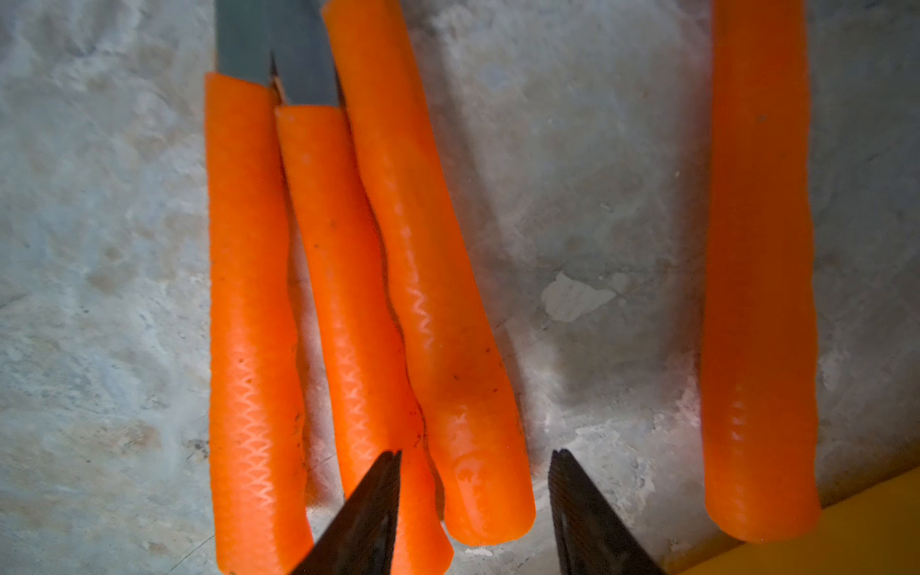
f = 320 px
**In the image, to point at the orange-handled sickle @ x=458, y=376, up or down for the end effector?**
up

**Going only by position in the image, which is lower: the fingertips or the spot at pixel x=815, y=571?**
the spot at pixel x=815, y=571

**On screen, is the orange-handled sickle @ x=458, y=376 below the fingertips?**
no

